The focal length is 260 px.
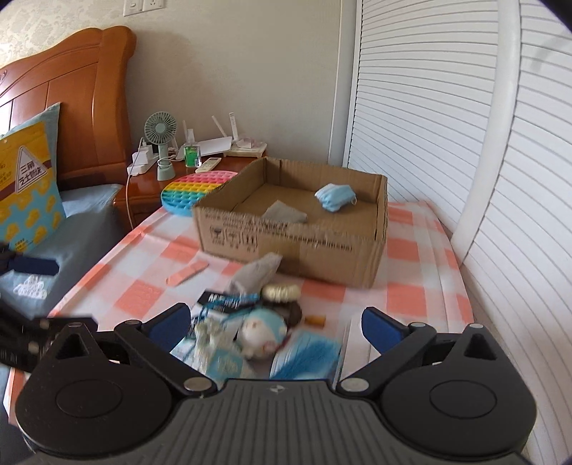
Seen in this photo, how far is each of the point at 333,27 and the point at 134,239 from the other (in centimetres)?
102.2

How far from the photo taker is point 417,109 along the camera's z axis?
0.532 meters

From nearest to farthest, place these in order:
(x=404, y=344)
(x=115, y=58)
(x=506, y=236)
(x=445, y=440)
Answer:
1. (x=445, y=440)
2. (x=404, y=344)
3. (x=506, y=236)
4. (x=115, y=58)

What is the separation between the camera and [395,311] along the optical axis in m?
0.302

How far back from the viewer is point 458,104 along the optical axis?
387mm

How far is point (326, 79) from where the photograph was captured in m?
0.899

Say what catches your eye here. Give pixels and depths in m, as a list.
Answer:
- grey pouch (285,211): 0.421 m

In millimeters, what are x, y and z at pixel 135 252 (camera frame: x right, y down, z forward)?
(-231, 11, 390)

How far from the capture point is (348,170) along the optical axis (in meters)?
0.492

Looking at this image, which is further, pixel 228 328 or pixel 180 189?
pixel 180 189

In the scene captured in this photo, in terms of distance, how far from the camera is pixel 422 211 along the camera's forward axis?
51.1 centimetres

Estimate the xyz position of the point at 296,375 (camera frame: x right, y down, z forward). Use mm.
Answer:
(16, 109, 204)

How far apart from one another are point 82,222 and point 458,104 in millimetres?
972

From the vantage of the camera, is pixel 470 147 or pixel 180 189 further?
pixel 180 189

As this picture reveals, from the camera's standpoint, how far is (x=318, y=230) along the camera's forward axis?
301 millimetres

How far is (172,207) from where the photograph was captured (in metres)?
0.486

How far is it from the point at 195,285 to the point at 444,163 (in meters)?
0.537

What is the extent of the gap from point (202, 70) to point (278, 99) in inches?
12.73
